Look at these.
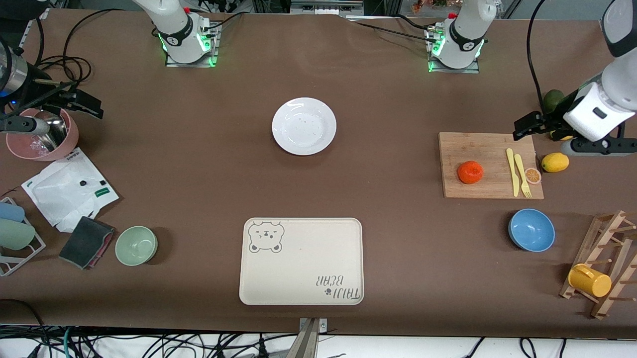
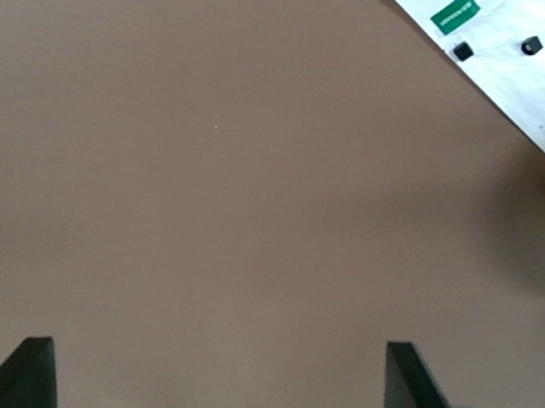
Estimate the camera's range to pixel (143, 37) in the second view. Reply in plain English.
51.7 cm or so.

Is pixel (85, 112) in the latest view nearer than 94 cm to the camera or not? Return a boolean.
True

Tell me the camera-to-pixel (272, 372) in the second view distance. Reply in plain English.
That's 66.0 cm.

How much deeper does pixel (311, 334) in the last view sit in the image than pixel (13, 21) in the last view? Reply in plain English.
13.8 cm behind.

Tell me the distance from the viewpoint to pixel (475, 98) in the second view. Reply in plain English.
Looks like 55.1 cm.

